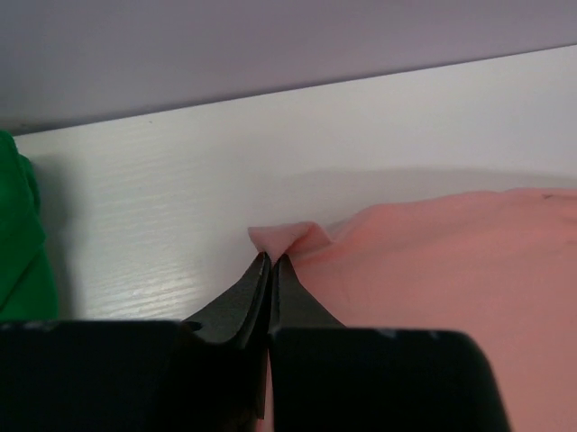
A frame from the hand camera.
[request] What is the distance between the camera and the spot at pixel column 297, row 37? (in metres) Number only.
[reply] 0.210
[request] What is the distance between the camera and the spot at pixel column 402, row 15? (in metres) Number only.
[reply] 0.218
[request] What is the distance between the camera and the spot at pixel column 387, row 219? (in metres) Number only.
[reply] 0.247
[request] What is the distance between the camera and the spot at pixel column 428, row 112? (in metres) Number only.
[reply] 0.285
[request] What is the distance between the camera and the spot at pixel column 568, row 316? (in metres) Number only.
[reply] 0.259
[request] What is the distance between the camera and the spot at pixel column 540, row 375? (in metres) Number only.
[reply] 0.246
